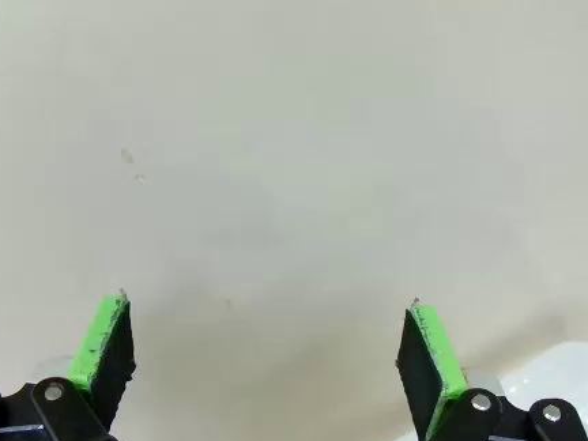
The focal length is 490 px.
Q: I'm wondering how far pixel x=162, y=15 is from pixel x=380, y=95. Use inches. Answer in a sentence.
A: It comes to 4.9 inches.
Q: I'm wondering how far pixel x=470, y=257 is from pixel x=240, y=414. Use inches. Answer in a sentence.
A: It comes to 5.4 inches.
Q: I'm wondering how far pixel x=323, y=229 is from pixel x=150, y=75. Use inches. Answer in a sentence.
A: It comes to 4.7 inches.
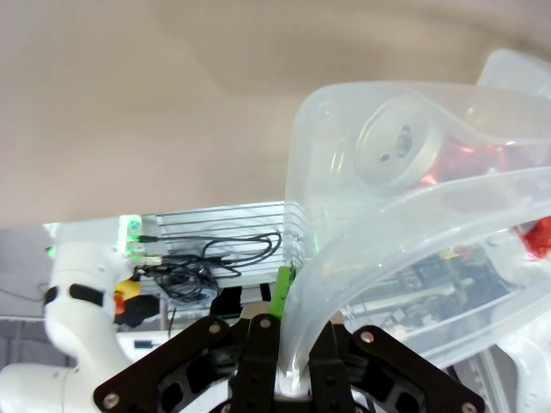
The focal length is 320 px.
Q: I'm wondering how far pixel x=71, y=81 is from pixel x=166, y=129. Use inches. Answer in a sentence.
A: It comes to 3.9 inches.
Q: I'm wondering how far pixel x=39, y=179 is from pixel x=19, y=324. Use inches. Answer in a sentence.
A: It comes to 135.7 inches.
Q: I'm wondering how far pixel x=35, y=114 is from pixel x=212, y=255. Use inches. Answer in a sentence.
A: It comes to 19.7 inches.
